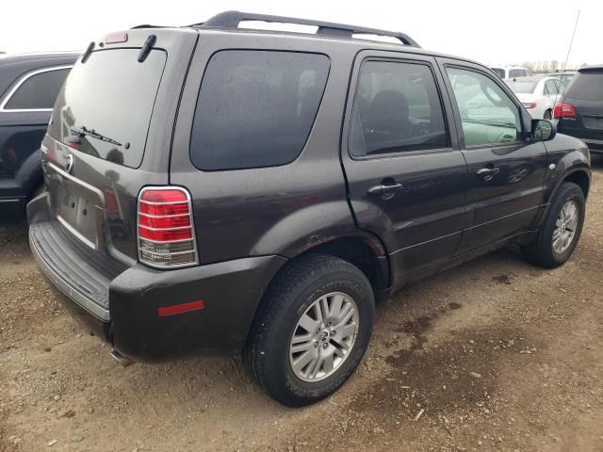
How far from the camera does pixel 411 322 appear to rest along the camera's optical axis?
10.7ft

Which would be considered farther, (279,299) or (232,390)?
(232,390)

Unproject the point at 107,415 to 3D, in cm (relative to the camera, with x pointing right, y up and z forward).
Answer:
(-98, -96, 236)

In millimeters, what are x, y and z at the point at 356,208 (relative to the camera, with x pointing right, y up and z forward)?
(276, 87, 2338)

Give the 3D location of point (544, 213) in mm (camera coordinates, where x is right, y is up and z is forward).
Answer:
(1969, 103, 3789)

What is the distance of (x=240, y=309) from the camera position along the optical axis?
2.04 metres

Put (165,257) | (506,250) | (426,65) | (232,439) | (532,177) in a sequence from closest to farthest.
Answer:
1. (165,257)
2. (232,439)
3. (426,65)
4. (532,177)
5. (506,250)

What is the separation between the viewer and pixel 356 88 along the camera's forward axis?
7.89 feet

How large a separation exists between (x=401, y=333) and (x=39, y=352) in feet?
7.49

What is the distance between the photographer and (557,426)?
233 centimetres

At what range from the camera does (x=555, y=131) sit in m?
3.54

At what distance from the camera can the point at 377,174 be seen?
242cm

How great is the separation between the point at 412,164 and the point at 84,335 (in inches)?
90.6

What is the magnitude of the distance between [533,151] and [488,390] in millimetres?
1852

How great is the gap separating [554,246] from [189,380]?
10.5ft

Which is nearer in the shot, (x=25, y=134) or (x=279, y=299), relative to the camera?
(x=279, y=299)

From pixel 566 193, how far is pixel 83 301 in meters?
3.71

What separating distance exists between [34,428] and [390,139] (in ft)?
7.64

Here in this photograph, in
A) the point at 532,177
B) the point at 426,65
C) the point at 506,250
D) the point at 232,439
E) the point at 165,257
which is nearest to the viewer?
the point at 165,257

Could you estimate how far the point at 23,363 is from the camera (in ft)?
8.92

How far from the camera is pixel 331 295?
2357 mm

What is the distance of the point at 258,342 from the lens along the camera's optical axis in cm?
218

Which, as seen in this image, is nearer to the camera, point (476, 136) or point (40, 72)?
point (476, 136)
